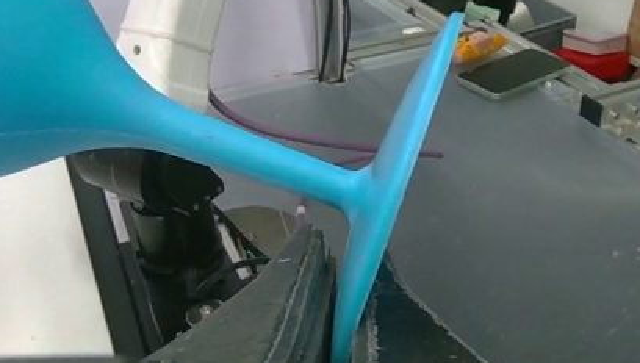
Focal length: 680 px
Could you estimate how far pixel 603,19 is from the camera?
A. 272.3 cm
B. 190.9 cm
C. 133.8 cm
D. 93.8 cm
A.
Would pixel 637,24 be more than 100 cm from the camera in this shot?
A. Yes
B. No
A.
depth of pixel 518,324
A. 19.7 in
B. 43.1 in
A.
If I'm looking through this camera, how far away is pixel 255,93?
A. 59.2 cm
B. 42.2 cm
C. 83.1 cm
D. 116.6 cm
C.
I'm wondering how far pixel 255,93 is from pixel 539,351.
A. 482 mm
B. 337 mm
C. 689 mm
A.
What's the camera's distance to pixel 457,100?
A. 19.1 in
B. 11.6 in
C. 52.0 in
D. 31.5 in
D.
